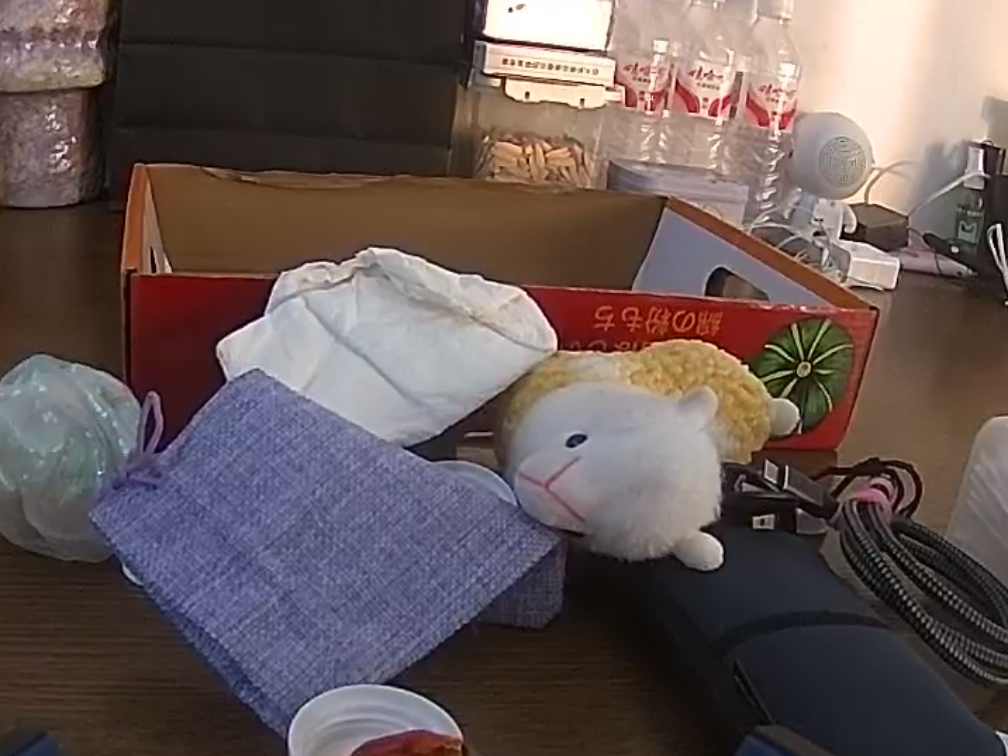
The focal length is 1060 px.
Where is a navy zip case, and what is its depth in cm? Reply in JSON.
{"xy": [818, 666], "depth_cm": 26.3}
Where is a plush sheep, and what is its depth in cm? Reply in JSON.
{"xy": [621, 455], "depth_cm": 30.0}
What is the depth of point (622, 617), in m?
0.329
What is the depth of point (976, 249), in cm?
92.0
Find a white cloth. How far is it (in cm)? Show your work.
Position in the image: (396, 342)
Edges: (266, 306), (513, 384)
Size in pixels = sqrt((513 - 266)^2 + (384 - 306)^2) = 259 px
Actual size ≈ 8.9 cm
Depth = focal length * actual size / size in pixels = 1060 * 8.9 / 259 = 36.4 cm
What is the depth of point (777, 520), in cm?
34.6
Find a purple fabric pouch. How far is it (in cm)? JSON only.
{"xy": [325, 546], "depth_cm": 28.4}
